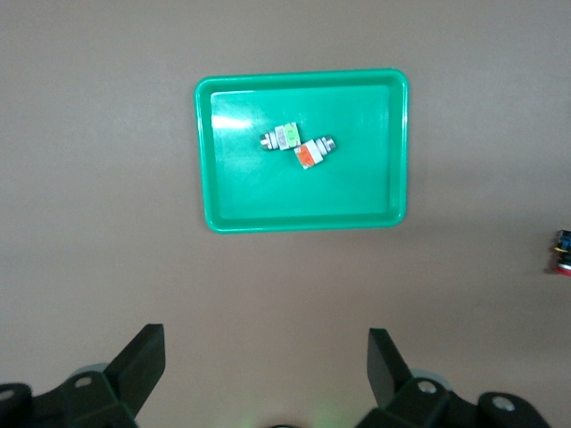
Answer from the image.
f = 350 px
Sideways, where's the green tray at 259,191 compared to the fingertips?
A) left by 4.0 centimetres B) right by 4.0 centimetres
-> A
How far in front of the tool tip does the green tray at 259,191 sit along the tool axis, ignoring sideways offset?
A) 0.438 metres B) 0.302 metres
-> A
